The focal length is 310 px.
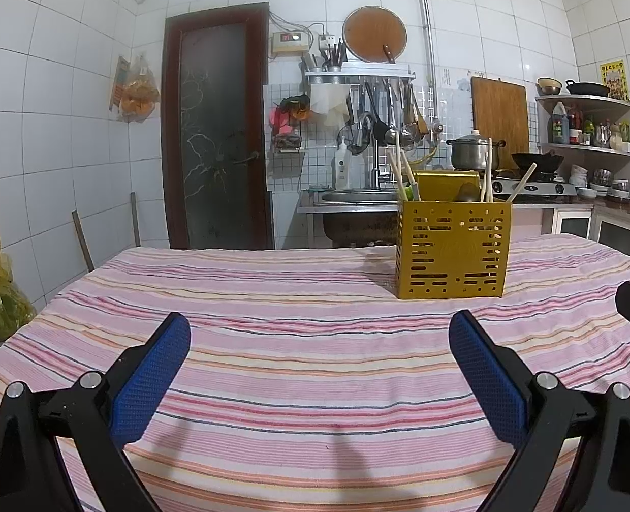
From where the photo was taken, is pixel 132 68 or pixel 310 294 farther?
pixel 132 68

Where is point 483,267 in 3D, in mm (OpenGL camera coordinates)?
(224, -20, -376)

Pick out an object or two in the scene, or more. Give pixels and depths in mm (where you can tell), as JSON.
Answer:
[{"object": "yellow perforated utensil holder", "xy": [452, 251], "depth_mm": 378}, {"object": "striped tablecloth", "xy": [318, 361], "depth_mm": 285}, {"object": "sink", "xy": [358, 197]}, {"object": "dark door", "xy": [216, 127], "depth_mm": 1613}]

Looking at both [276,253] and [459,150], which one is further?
[459,150]

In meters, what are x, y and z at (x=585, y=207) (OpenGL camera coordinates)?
(1.402, 0.207, -1.159)

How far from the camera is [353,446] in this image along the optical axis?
0.185 metres

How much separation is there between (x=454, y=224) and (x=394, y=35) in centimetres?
161.3

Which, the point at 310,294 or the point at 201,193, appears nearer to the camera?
the point at 310,294

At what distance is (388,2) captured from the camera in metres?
1.361

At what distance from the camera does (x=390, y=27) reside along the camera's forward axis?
55.02 inches

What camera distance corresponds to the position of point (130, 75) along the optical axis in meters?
1.391

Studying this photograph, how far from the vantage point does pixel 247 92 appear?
5.048 feet

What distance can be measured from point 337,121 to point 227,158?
651mm

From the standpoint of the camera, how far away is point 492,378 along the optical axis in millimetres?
71

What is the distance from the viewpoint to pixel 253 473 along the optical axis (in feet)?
0.536

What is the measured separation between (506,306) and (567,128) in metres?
1.911

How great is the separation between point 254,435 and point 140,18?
2.265 metres

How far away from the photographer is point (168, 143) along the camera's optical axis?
63.93 inches
